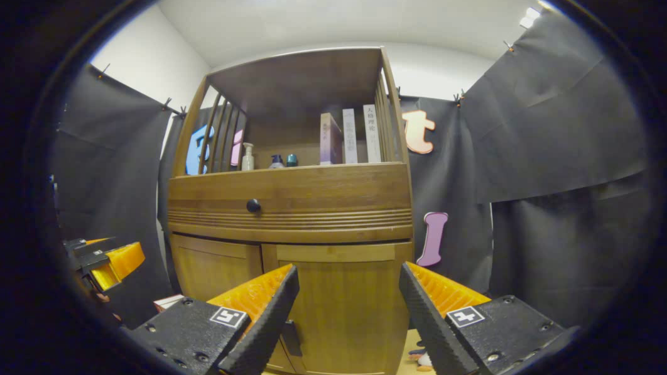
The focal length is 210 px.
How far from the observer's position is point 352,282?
321mm

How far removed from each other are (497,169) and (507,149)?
4.83 inches

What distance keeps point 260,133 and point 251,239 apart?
24.14 inches

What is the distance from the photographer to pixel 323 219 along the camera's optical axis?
12.71 inches

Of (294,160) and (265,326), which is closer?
(265,326)

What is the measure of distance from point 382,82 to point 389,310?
658mm

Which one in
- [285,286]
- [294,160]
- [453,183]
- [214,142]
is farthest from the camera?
[453,183]

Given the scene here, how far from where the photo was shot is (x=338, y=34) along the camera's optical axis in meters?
1.503

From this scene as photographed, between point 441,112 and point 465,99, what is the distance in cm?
19.5

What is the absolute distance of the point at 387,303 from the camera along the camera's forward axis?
12.20 inches

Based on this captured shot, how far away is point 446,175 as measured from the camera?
86.7cm

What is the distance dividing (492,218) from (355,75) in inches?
38.09

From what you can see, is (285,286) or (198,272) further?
(198,272)

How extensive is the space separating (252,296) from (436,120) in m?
1.152

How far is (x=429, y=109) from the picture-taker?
96.9 centimetres

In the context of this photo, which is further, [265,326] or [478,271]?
[478,271]

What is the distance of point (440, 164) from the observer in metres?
0.885

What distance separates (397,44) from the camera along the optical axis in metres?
1.532

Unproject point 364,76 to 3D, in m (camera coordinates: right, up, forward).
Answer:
(0.096, 0.415, 0.568)

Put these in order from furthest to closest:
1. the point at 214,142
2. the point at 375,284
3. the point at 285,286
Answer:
the point at 214,142 → the point at 375,284 → the point at 285,286

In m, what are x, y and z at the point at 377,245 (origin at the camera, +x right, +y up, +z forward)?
(0.073, -0.111, 0.317)

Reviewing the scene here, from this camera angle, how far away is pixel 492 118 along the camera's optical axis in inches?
26.22

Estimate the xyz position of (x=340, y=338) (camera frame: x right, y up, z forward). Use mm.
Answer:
(5, -359, 308)
